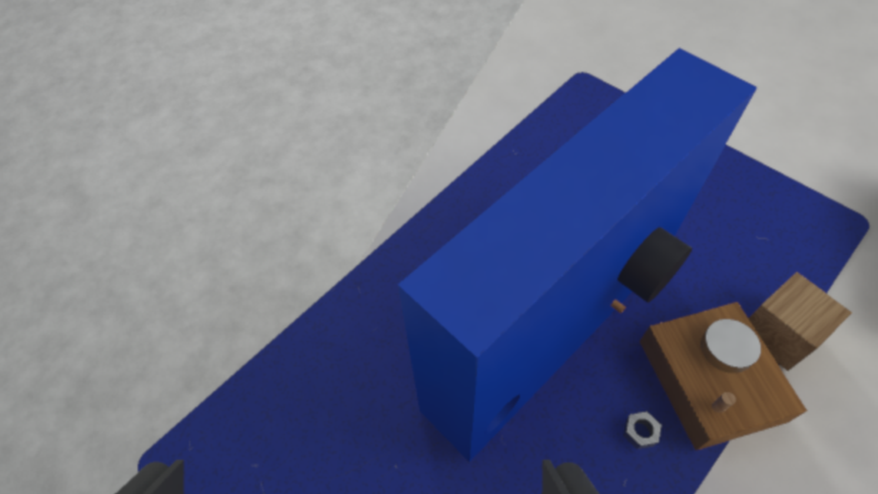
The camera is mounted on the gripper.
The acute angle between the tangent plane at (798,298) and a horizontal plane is 0 degrees.
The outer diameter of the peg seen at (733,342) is 32 mm.
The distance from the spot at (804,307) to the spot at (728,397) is 88 mm.
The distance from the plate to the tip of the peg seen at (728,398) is 17 mm.
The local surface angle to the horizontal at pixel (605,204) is 0 degrees.
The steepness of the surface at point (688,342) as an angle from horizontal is 0 degrees.
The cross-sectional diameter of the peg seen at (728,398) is 7 mm.
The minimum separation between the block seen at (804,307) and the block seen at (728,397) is 4 mm.
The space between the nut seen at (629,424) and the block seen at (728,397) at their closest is 17 mm.
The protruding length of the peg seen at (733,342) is 11 mm.
